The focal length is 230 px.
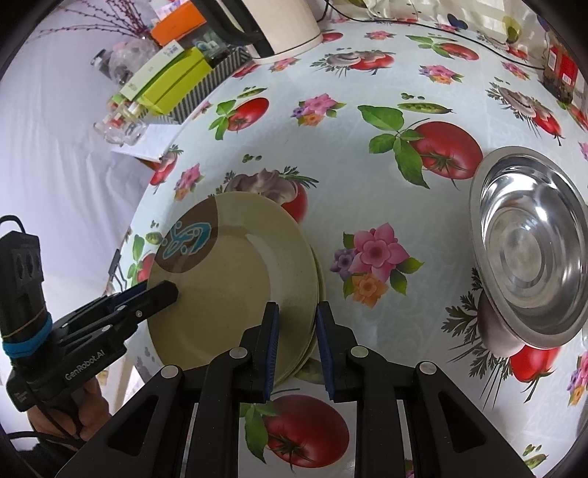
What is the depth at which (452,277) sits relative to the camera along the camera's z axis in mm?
120

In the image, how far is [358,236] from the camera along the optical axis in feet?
0.505

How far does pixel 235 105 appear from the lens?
0.282 m

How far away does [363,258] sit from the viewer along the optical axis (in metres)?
0.148

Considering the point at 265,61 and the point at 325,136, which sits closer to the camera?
the point at 325,136

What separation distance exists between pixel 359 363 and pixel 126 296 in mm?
187

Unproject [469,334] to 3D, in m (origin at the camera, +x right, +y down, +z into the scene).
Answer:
(0.112, 0.053, 0.104)

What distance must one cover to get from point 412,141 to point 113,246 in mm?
1238

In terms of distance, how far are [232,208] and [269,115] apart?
15.3cm

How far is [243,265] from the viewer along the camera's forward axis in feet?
0.510

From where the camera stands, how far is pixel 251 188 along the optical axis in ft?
0.684

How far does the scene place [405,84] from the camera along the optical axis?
6.99 inches

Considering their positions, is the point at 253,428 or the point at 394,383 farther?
the point at 253,428

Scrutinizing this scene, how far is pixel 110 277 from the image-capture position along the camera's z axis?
29.8 centimetres

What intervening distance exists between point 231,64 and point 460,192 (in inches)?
18.84

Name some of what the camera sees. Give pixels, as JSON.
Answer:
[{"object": "steel bowl", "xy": [532, 242]}]

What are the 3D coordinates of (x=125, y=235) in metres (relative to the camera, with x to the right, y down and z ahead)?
(-0.283, -0.026, 0.306)

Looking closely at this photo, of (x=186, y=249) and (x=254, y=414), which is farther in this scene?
(x=186, y=249)
